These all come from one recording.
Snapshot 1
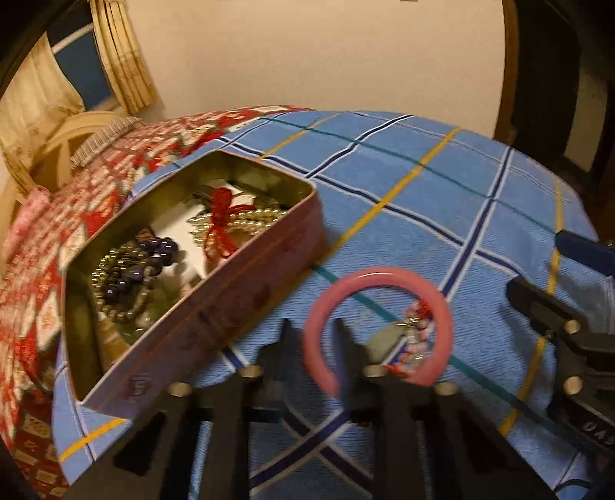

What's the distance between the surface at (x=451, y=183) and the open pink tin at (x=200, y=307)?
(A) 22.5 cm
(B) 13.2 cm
A
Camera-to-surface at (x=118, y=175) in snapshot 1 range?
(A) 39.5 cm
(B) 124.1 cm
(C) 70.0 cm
A
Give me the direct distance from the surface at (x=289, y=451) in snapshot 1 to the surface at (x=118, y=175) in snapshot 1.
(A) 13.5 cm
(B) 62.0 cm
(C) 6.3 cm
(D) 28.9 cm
B
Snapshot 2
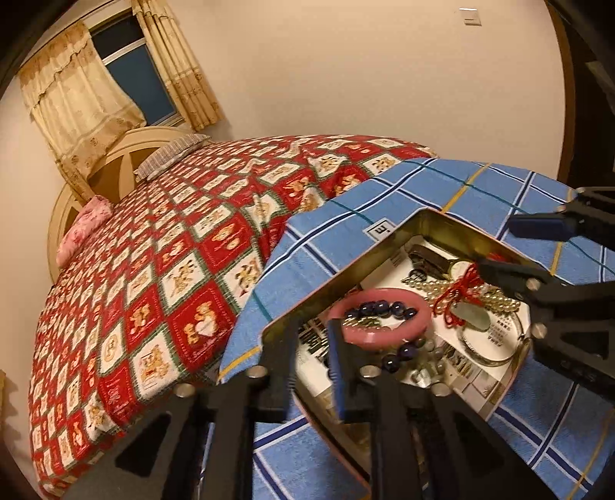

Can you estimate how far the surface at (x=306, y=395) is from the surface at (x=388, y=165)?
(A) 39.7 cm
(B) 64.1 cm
A
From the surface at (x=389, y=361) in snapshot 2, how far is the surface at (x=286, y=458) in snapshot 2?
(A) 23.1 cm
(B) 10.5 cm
B
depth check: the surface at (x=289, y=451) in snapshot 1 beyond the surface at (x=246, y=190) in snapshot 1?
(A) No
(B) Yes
A
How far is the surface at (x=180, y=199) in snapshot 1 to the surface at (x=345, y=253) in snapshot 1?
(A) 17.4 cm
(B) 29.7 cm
A
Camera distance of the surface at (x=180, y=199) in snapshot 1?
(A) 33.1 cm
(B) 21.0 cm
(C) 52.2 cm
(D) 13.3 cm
B
